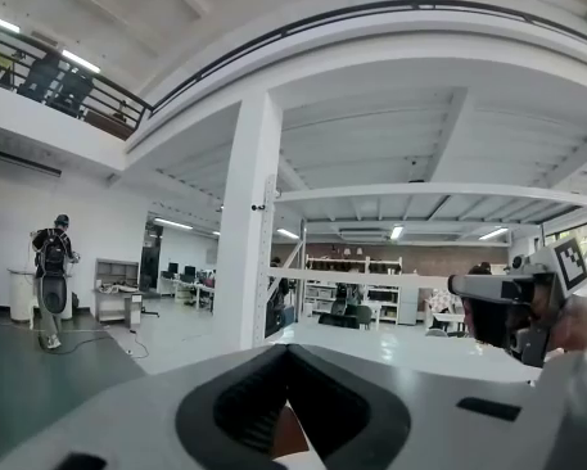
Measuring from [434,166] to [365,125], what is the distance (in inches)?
37.95

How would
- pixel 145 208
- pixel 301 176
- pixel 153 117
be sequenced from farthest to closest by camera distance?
pixel 145 208, pixel 301 176, pixel 153 117

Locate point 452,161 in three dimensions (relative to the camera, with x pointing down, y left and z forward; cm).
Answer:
(-80.8, -169.5, 169.5)

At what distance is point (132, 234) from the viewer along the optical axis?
3.382 m

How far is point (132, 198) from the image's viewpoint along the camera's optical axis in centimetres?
337.1

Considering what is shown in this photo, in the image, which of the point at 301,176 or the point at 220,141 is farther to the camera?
the point at 301,176

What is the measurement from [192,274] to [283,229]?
8.657 ft

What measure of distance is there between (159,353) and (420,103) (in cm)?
432.4

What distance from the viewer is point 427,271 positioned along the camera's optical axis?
12.985ft

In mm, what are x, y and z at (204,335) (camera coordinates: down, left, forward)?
(1934, 1698, 3201)

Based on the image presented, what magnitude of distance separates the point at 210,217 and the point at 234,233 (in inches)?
157.55

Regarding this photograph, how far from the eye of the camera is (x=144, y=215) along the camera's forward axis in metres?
3.655

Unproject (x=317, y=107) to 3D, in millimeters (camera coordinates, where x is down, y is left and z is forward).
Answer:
(-1202, -237, 1648)

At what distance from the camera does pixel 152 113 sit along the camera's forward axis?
8.450ft

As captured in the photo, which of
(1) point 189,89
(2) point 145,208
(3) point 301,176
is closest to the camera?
(1) point 189,89

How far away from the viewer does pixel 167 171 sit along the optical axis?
9.355 feet

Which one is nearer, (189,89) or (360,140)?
(189,89)

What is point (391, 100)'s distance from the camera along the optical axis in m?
1.435

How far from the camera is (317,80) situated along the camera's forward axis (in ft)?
3.621

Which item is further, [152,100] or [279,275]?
[152,100]

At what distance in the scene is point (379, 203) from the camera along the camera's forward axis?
1.055 meters

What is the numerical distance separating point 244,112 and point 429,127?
5.781 feet

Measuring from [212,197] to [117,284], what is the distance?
2.684 m
